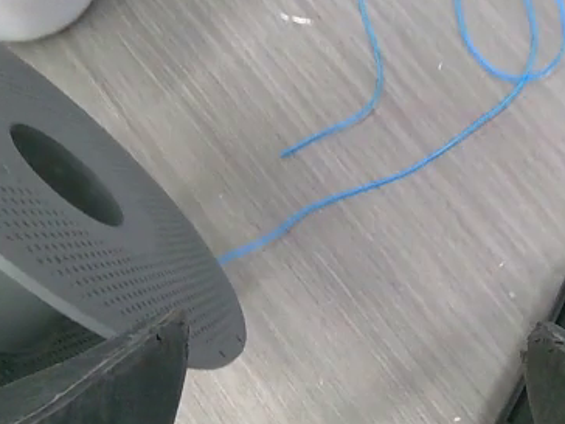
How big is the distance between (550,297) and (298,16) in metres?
0.28

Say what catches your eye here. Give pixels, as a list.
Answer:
- thin blue cable (463,25)

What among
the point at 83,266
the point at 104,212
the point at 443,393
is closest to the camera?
the point at 83,266

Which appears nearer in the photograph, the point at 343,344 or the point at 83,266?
the point at 83,266

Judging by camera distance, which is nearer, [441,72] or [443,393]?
[443,393]

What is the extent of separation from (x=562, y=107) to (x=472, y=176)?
86 mm

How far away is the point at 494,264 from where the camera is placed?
1.314ft

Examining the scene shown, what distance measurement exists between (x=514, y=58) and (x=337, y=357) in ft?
0.83

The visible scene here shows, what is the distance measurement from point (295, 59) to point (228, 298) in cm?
23.0

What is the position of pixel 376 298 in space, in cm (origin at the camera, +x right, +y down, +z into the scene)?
(6.3, 5.9, 40.3)

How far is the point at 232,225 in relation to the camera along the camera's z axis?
42.9cm

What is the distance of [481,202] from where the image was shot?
413 mm

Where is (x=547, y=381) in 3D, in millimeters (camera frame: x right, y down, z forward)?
(57, 37, 123)

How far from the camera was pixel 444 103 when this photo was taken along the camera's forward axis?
437 millimetres

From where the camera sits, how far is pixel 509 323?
389 millimetres

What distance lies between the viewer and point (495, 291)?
396 mm

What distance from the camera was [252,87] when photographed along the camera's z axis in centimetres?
45.6

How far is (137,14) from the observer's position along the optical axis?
0.48 metres
